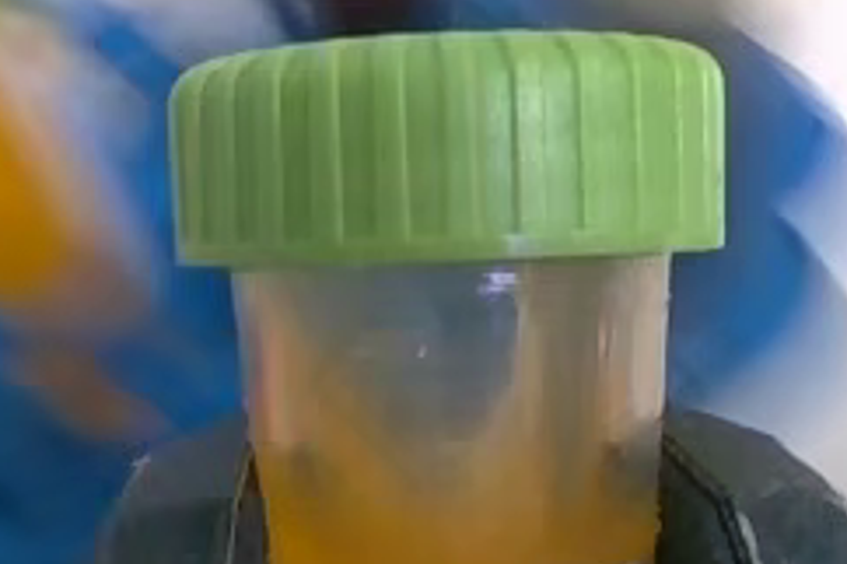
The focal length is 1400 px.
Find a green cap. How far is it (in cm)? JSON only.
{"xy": [463, 145], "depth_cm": 7.3}
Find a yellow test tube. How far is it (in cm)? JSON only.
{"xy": [446, 222], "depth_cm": 7.3}
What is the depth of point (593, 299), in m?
0.08
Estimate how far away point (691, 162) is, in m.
0.08
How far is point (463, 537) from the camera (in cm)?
7.7
